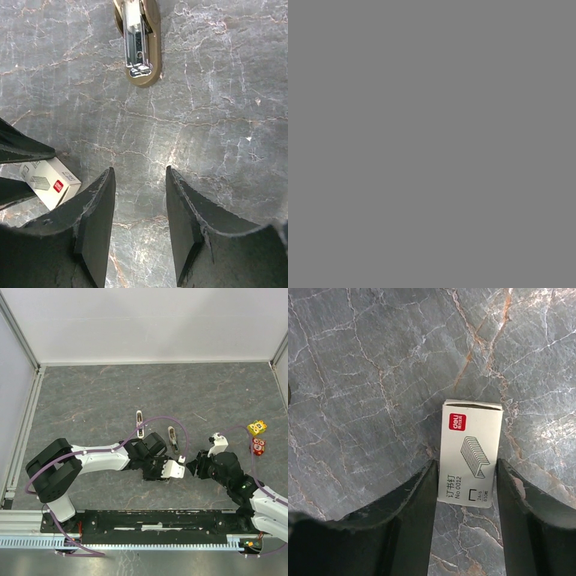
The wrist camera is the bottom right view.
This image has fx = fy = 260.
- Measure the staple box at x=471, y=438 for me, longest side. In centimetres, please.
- About 5.5 centimetres.
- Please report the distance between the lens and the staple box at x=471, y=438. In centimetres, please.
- Estimated at 13.1 centimetres.
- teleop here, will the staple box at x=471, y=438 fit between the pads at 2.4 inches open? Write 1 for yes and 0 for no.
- 1
